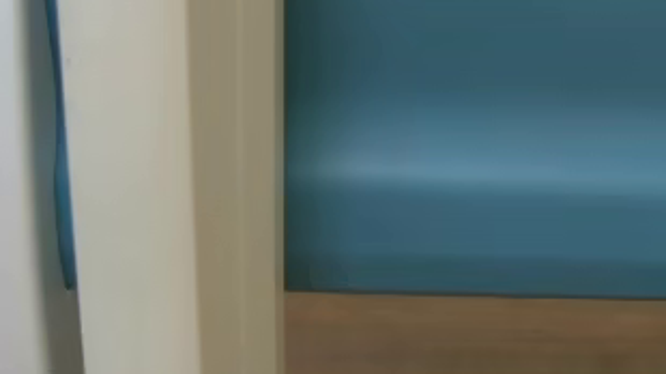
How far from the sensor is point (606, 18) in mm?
95

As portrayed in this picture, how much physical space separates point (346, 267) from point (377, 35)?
37 mm

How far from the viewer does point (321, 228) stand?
0.364ft

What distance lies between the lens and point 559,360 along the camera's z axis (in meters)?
0.392

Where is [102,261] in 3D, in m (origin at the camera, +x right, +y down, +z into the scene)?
(-0.025, 0.008, 0.080)

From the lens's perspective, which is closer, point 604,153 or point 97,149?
point 97,149

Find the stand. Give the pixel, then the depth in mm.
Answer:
(151, 192), 77 mm

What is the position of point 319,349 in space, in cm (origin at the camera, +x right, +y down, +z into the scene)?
(-0.7, 9.5, 41.6)

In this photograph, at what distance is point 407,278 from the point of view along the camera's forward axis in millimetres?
113

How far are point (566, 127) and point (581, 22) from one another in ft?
0.052

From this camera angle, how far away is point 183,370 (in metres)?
0.082

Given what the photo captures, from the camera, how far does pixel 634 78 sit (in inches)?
3.86

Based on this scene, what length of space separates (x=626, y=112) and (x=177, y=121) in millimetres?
65

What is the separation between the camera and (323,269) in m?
0.113

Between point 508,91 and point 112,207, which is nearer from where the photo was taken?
point 112,207

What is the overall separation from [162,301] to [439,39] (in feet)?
0.168

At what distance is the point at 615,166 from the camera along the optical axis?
0.103 m

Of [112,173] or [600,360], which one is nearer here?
[112,173]
